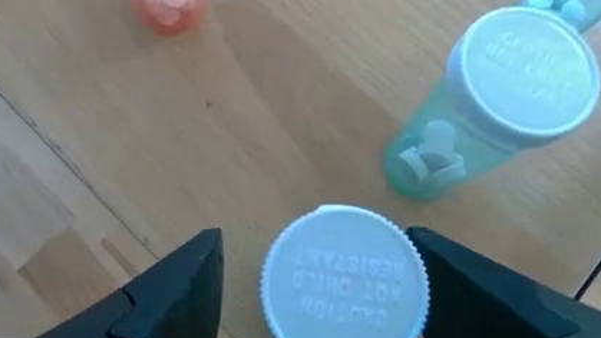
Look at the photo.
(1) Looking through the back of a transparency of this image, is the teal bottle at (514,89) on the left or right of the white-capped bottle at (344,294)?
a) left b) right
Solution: a) left
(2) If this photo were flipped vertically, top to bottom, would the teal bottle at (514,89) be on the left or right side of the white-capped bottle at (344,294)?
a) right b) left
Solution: a) right
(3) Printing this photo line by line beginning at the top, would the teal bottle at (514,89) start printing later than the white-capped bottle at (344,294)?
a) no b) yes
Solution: a) no
